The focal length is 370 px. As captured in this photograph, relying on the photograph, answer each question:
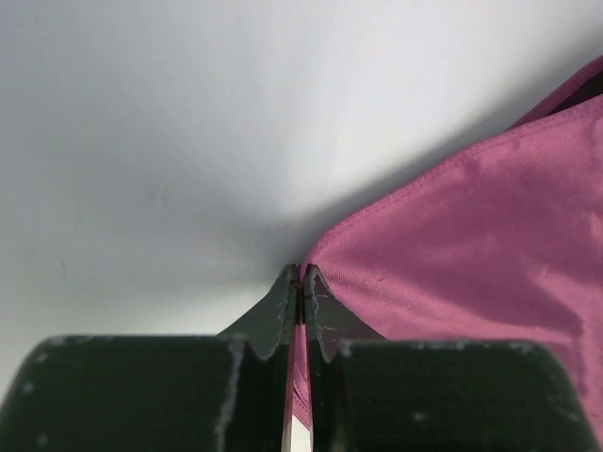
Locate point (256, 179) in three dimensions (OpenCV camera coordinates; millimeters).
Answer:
(-16, -16, 130)

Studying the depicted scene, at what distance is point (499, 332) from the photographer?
0.599ft

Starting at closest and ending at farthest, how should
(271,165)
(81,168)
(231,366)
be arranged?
1. (231,366)
2. (81,168)
3. (271,165)

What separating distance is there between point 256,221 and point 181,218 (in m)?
0.027

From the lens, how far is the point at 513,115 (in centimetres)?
17.0

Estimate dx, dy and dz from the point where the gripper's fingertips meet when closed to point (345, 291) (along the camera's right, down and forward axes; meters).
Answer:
(0.020, 0.010, 0.005)

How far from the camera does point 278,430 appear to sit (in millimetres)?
69

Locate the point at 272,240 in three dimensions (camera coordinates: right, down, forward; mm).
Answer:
(-11, 6, 142)

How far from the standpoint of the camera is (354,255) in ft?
0.501

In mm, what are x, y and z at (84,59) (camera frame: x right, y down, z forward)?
(-58, -44, 98)

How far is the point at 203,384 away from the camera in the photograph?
32 millimetres

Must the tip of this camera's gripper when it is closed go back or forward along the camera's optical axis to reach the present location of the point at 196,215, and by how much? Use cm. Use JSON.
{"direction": "back", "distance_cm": 2.4}

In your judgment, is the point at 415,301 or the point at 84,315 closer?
the point at 84,315

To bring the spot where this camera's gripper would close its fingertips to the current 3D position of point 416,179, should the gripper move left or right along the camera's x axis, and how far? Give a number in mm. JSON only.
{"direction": "right", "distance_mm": 49}

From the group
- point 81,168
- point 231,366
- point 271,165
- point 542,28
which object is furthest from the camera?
point 542,28

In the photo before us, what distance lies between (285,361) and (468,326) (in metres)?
0.141

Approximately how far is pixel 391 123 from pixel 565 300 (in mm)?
133

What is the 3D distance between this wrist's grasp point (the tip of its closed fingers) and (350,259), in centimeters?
2.2

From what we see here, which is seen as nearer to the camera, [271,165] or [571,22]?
[271,165]

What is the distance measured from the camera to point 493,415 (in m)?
0.031

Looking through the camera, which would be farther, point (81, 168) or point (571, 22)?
point (571, 22)

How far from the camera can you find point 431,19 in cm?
13.5

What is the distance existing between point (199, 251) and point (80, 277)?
0.037 meters

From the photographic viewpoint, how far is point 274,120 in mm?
125

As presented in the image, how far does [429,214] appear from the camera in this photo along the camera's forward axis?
0.518 ft

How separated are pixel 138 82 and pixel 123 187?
3.1cm

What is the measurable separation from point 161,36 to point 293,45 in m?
0.040
